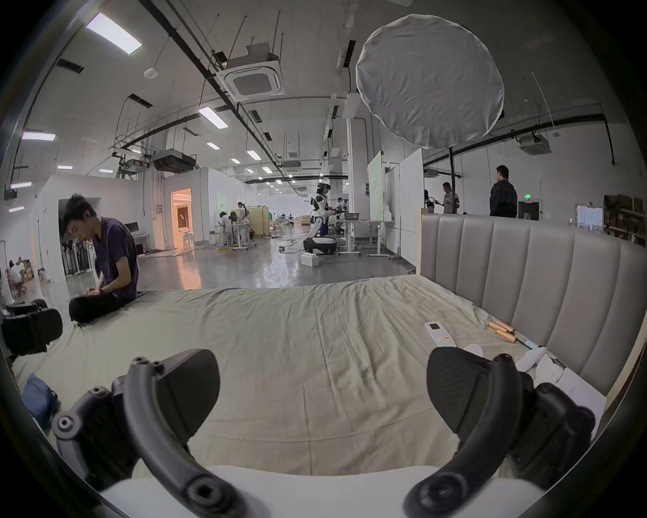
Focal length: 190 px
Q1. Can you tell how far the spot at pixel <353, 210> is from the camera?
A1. 5.61 m

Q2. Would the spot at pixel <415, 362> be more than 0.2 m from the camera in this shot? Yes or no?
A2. yes

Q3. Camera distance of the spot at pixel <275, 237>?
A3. 6.64 m

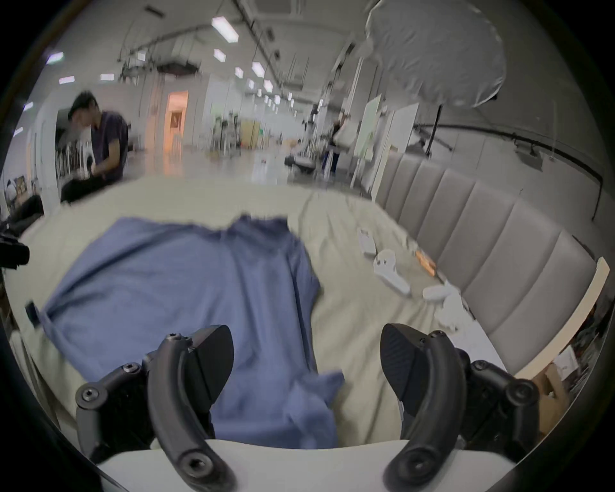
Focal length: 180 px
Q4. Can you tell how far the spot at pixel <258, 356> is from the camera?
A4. 0.22 m

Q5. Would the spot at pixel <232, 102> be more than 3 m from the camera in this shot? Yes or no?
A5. yes

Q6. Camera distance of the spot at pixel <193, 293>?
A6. 0.28 m

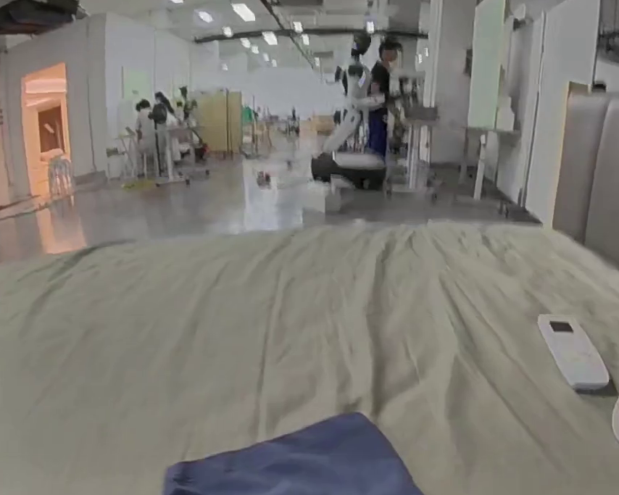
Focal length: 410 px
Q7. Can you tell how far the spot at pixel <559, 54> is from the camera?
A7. 2.38 m

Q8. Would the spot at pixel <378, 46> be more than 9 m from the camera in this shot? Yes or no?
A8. no

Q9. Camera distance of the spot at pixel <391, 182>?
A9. 4.17 m

